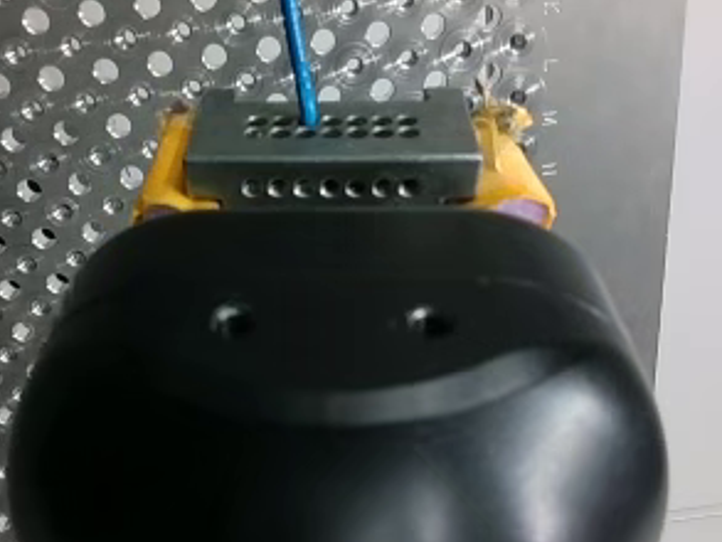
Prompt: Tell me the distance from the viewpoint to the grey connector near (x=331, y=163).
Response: 0.121 metres.

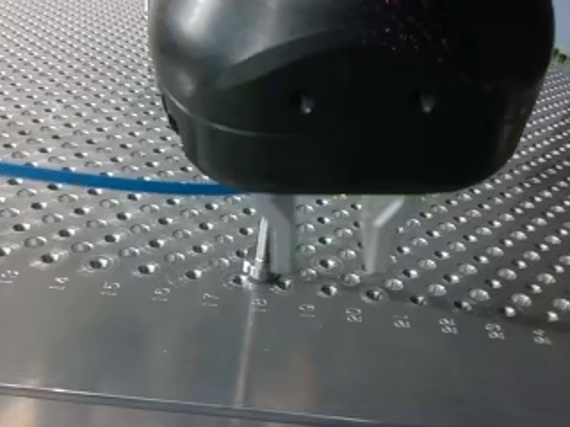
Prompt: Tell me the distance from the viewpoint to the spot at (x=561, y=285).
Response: 0.266 metres.

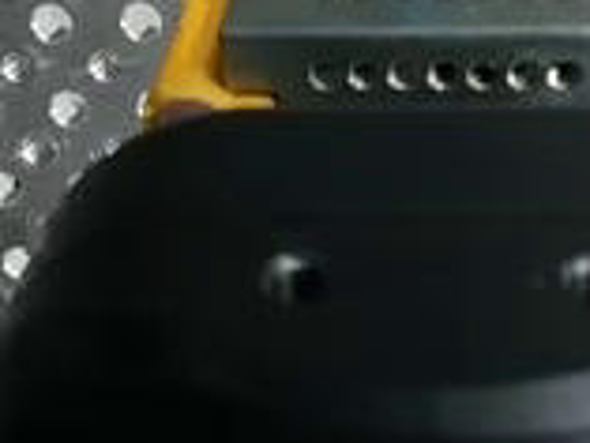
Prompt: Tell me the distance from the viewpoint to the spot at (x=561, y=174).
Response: 0.084 metres.

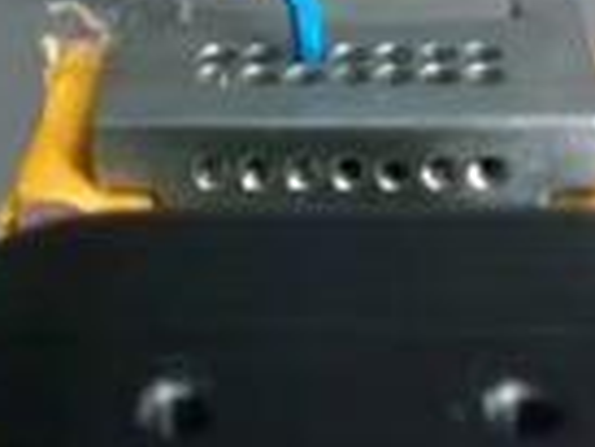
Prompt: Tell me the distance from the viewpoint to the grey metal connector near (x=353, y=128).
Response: 0.142 metres.

